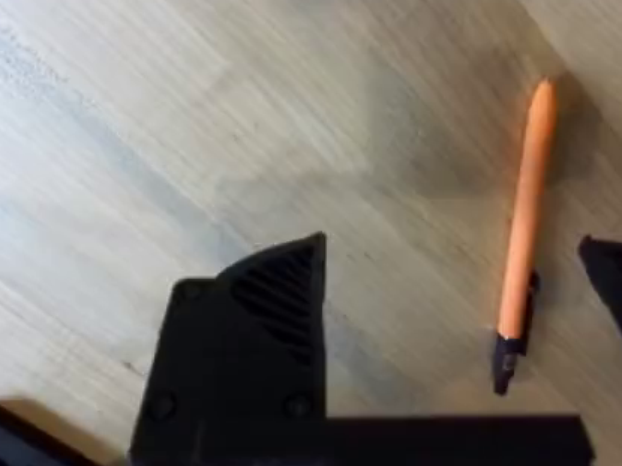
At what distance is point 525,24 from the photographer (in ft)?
0.680

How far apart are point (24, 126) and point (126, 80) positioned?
0.151 feet

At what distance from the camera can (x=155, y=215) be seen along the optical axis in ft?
0.776

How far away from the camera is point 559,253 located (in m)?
0.245

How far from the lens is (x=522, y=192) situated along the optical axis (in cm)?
22.8

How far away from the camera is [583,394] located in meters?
0.275

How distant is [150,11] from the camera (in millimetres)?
206

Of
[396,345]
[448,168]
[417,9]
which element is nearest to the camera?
[417,9]

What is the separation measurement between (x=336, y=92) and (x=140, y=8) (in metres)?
0.080

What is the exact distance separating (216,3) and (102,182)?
86 millimetres

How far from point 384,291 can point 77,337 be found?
14.5cm

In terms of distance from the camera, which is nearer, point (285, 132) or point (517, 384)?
point (285, 132)

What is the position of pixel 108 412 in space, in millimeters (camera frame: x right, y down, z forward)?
(-101, 90, 277)

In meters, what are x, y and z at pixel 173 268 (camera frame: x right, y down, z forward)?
(-0.061, 0.016, 0.246)

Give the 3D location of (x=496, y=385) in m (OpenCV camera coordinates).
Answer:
(0.091, 0.075, 0.265)

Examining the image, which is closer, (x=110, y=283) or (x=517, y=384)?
(x=110, y=283)

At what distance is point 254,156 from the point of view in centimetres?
22.7

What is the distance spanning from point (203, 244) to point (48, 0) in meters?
0.110

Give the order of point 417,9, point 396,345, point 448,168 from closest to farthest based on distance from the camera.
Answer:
point 417,9, point 448,168, point 396,345

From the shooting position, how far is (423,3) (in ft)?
0.671

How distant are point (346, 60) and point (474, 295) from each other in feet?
0.400

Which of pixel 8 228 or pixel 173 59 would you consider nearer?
pixel 173 59

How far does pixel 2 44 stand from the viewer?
0.210m
